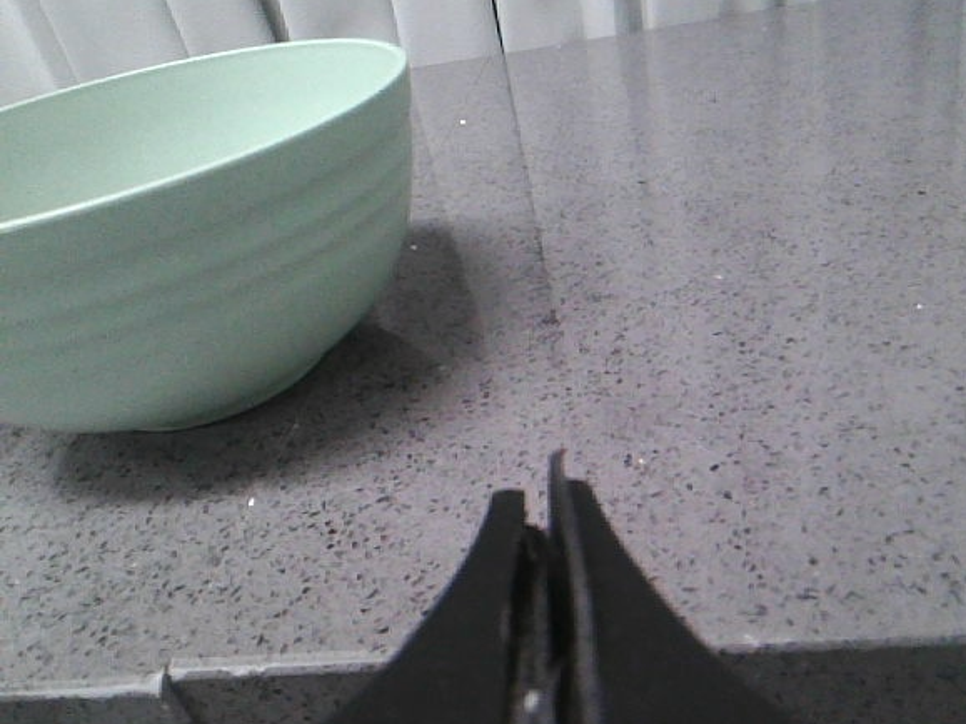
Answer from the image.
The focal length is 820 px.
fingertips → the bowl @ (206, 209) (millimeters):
138
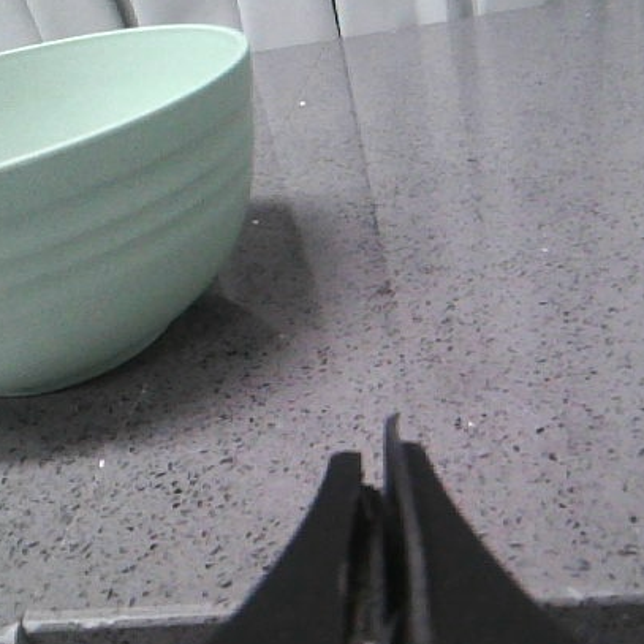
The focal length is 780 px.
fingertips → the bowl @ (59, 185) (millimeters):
138
